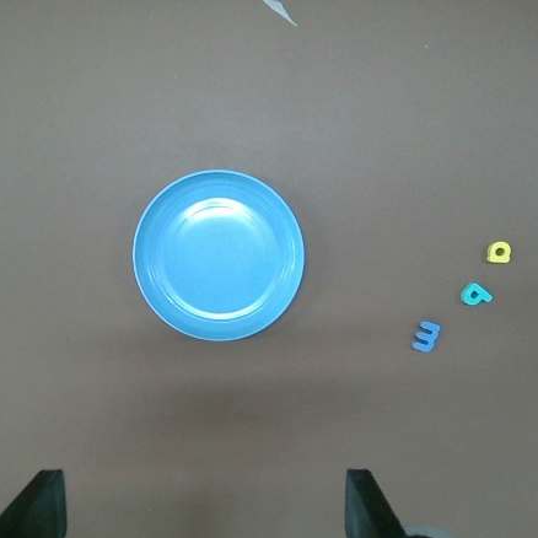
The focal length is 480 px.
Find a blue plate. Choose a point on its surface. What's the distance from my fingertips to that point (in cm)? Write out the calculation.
Where the fingertips would meet: pixel (207, 480), depth ≈ 16.4 cm
Blue plate: pixel (218, 248), depth ≈ 56.6 cm
Ahead = object depth - fingertip depth = 56.6 - 16.4 = 40.2 cm
Right of the fingertips ≈ -1.2 cm
Down from the fingertips ≈ -12.3 cm
Total distance = sqrt(ahead^2 + right^2 + down^2) = sqrt(40.2^2 + (-1.2)^2 + (-12.3)^2) = 42.1 cm
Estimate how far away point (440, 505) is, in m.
0.620
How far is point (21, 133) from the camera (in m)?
0.554
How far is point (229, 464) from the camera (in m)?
0.616
